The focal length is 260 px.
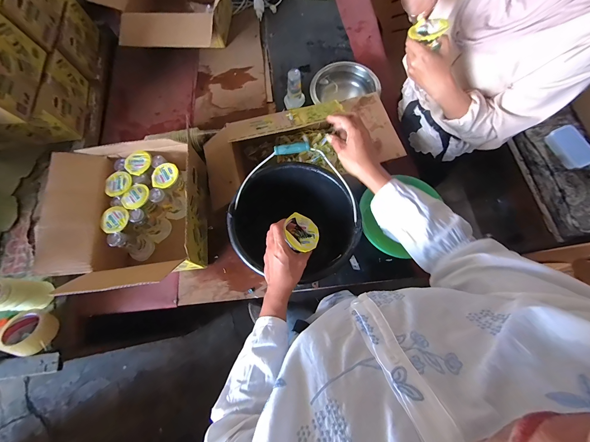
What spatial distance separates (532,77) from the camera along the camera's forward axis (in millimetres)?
487

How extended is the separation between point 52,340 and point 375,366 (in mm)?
806

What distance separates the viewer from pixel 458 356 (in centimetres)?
22.9

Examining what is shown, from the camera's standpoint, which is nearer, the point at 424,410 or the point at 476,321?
the point at 424,410

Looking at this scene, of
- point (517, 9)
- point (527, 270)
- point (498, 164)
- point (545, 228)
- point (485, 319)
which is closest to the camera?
point (485, 319)

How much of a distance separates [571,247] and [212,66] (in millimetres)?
1643

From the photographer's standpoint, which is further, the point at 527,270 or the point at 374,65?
the point at 374,65

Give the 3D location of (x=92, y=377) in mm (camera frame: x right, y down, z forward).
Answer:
(-961, 744, 1220)

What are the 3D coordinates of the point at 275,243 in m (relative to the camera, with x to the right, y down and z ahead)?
(-0.036, 0.041, 0.467)

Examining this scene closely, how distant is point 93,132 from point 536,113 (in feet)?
3.91

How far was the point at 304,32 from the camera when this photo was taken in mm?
1013

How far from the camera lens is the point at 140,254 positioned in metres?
0.71

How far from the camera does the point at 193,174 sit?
720mm

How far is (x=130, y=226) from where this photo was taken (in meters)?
0.70

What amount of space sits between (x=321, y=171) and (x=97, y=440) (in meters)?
1.57

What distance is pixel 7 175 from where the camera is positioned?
840 millimetres

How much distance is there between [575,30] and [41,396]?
2160 mm

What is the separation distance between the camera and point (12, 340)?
0.60 m

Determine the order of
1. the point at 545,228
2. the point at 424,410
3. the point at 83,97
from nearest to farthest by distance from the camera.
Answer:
the point at 424,410 < the point at 83,97 < the point at 545,228

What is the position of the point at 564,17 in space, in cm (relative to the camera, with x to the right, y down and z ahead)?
(46.2, -34.8, 43.9)

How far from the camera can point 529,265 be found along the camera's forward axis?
32.2cm

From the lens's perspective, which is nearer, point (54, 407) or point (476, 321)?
point (476, 321)

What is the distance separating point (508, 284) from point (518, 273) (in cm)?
3.4
